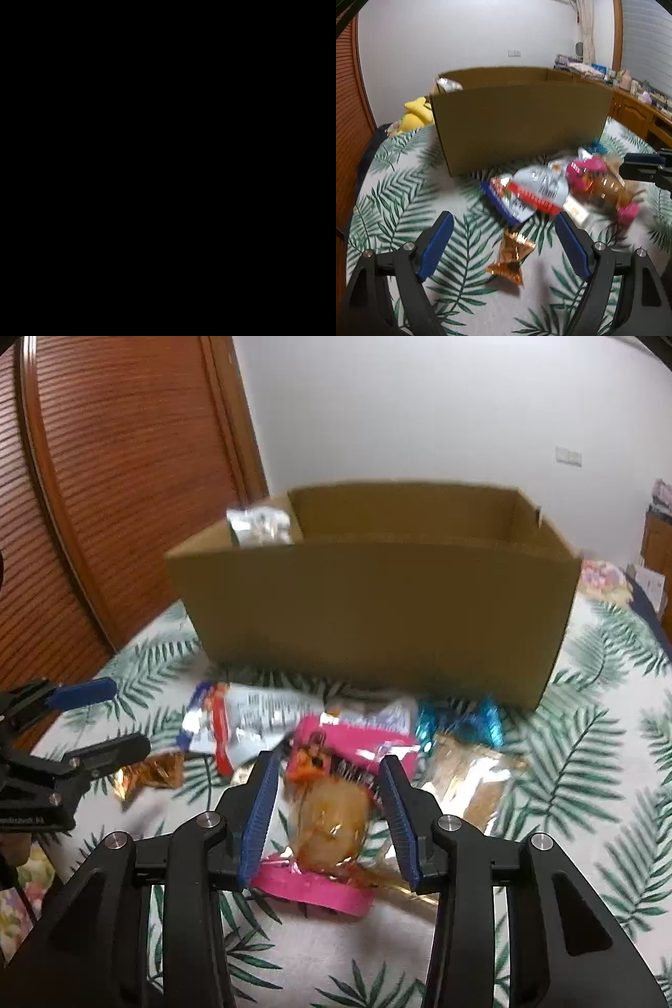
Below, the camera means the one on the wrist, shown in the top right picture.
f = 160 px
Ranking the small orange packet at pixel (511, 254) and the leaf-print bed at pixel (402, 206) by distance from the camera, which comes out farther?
the leaf-print bed
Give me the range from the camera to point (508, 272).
10.9 centimeters
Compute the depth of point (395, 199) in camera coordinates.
18.6 centimeters
